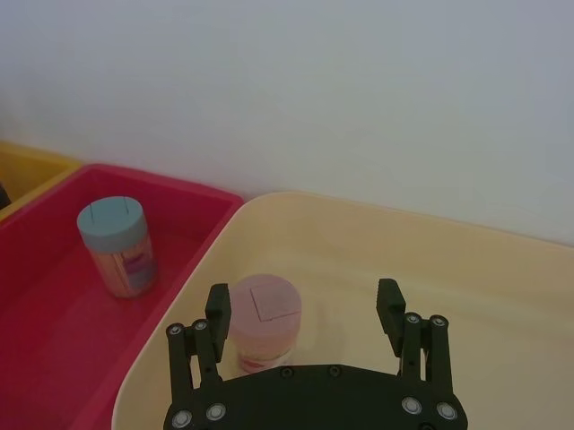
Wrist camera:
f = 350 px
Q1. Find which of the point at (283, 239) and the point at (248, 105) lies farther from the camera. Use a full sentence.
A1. Comparing how far the point at (283, 239) and the point at (248, 105) are from the camera, the farther is the point at (283, 239).

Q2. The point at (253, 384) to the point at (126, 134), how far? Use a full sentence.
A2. The point at (253, 384) and the point at (126, 134) sit about 312mm from each other.

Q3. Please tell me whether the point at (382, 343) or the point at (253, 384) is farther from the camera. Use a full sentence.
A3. Checking the point at (382, 343) against the point at (253, 384), the farther from the camera turns out to be the point at (382, 343).

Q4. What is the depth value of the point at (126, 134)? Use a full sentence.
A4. The distance between the lens and the point at (126, 134) is 348mm.

